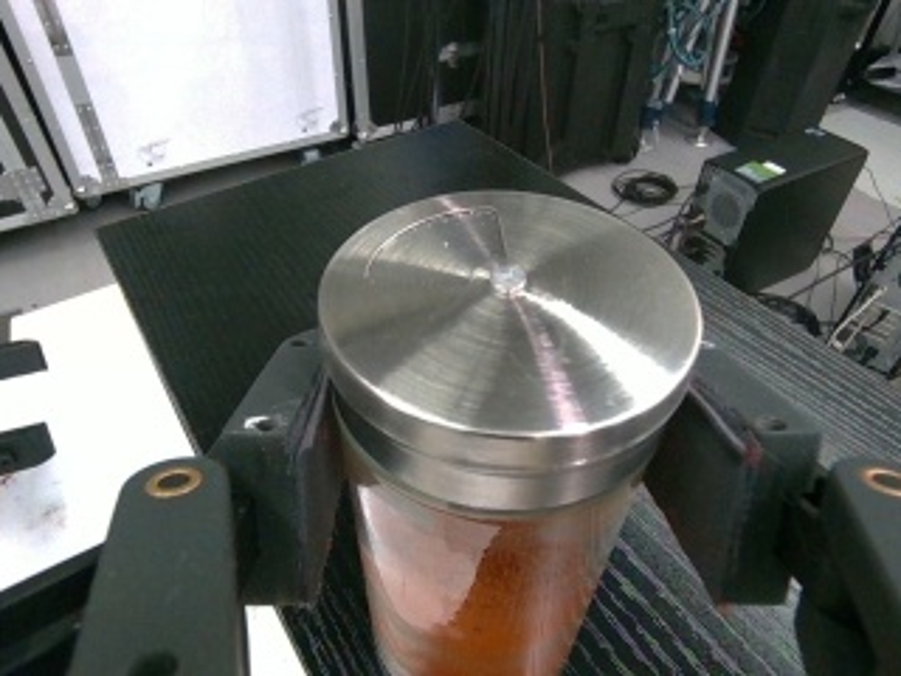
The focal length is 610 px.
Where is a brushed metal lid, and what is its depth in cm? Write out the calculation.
Location: (511, 319)
Endpoints: (325, 350), (696, 350)
Size in the image = 696 - 325 = 371 px
Actual size ≈ 3.8 cm
Depth = focal length · actual size / size in the image = 610 · 3.8 / 371 = 6.2 cm
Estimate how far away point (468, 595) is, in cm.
7.5
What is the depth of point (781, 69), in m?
1.992
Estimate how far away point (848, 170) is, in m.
1.477
